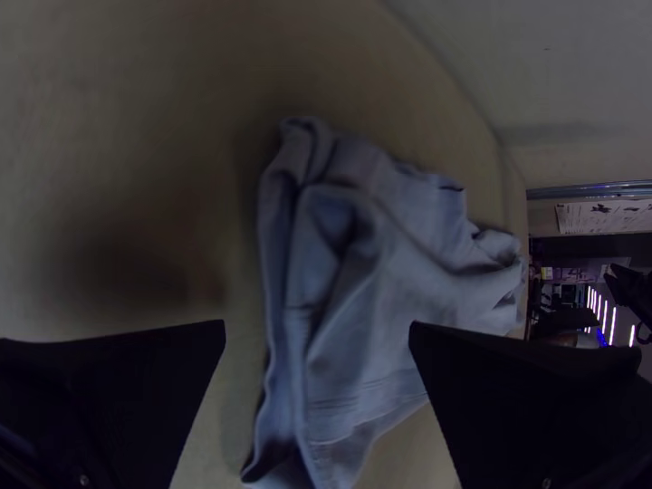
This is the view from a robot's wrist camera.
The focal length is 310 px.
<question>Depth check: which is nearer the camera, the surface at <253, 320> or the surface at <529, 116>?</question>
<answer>surface at <253, 320></answer>
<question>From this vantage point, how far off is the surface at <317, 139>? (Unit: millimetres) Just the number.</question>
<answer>135</answer>
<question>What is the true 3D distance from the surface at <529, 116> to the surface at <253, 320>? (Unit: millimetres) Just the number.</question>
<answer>583</answer>
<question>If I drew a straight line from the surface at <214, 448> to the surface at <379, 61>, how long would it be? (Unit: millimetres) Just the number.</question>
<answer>296</answer>
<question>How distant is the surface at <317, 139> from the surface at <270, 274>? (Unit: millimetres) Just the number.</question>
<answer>64</answer>
